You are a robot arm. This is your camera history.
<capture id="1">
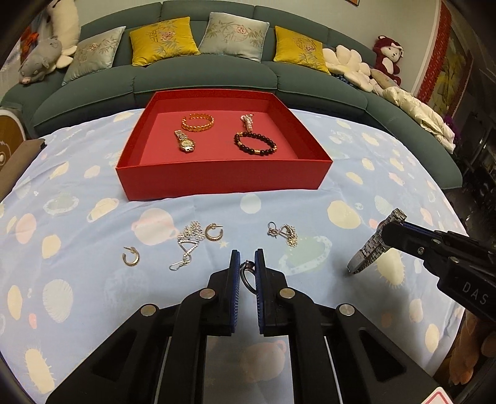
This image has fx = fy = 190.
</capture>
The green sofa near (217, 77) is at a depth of 71.5 centimetres.
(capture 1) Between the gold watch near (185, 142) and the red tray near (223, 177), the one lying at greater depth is the gold watch.
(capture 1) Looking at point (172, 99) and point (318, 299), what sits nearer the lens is point (318, 299).
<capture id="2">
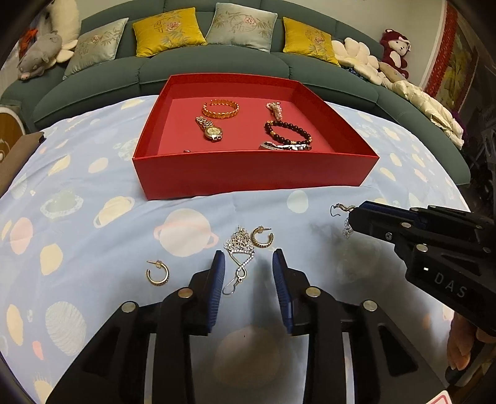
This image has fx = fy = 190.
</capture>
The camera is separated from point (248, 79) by 28.5 centimetres.
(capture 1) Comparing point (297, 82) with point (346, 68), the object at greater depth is point (346, 68).
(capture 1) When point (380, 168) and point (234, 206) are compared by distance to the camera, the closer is point (234, 206).
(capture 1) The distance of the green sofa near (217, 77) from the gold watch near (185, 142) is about 67.9 centimetres.
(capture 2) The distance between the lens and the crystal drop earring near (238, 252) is 14.1 centimetres.
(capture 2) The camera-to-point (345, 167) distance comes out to 17.3 centimetres.
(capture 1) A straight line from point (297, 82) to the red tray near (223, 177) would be 92.9 centimetres long.
